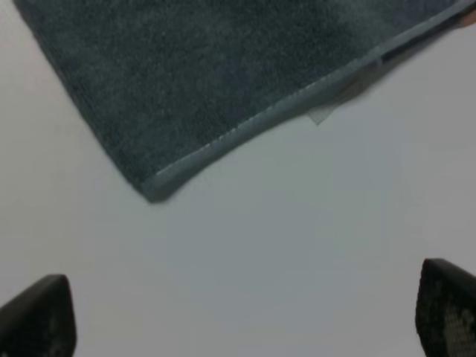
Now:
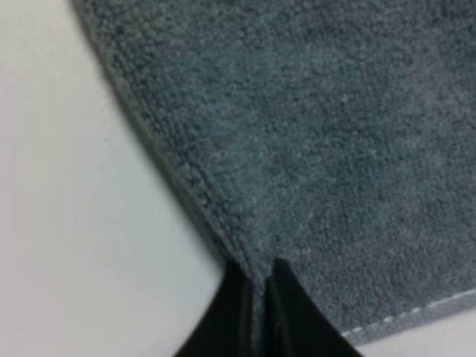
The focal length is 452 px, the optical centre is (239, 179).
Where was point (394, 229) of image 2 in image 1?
[201, 90]
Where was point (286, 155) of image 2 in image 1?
[138, 61]
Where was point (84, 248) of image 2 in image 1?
[46, 123]
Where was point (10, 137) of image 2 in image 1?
[1, 74]
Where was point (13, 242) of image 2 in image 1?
[10, 124]
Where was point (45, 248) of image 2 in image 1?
[26, 125]
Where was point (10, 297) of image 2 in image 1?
[13, 152]
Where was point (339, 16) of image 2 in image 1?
out of view
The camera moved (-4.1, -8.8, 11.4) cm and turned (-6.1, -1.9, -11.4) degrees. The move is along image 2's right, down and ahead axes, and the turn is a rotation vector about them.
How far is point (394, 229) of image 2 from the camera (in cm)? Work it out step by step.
In image 1: (201, 90)
Lens distortion: small
Corrected for the turn = (201, 90) rotated by (6.1, 1.9, 11.4) degrees = (239, 35)
Disparity in y = 35 - 229 = -194 px
Pixels from centre = 35 - 179 = -144 px
Depth = (focal length * move down - pixels from centre * move ahead) / disparity = (452 * (-8.8) - (-144) * 11.4) / (-194) = (-3977.6 - (-1641.6)) / (-194) = -2336 / (-194) = 12.0 cm
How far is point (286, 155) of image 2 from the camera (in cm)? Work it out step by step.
In image 1: (138, 61)
Lens distortion: small
Corrected for the turn = (138, 61) rotated by (6.1, 1.9, 11.4) degrees = (181, -8)
Disparity in y = -8 - 155 = -163 px
Pixels from centre = -8 - 179 = -187 px
Depth = (focal length * move down - pixels from centre * move ahead) / disparity = (452 * (-8.8) - (-187) * 11.4) / (-163) = (-3977.6 - (-2131.8)) / (-163) = -1845.8 / (-163) = 11.3 cm
